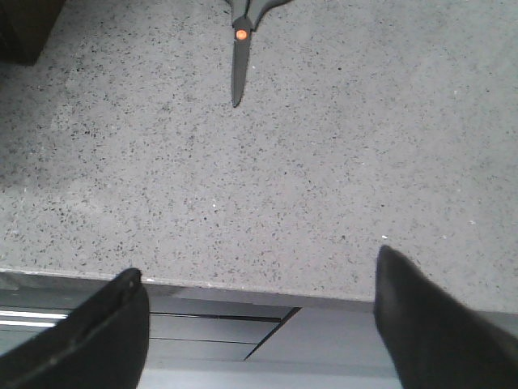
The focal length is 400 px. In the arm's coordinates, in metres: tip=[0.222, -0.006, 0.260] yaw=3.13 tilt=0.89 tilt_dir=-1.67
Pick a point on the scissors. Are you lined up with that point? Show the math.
Scissors: pixel (244, 24)
Where the gripper would land if lowered vertically: (240, 361)
Offset right in the image ≈ 0.001 m
Offset up in the image ≈ 0.295 m
Image right, in the arm's axes = (cos(yaw), sin(yaw)) = (cos(3.13), sin(3.13)) = (-1.000, 0.012)
Image up, in the arm's axes = (-sin(yaw), cos(yaw)) = (-0.012, -1.000)
Move = offset right · image right + offset up · image up = 0.001 · (-1.000, 0.012) + 0.295 · (-0.012, -1.000) = (-0.005, -0.295) m
New position = tip + move = (0.222, -0.006) + (-0.005, -0.295) = (0.217, -0.301) m
Length of the move = √((-0.005)² + (-0.295)²) = 0.295 m
Lined up (within 0.02 m)? 0.295 ≥ 0.02, so no
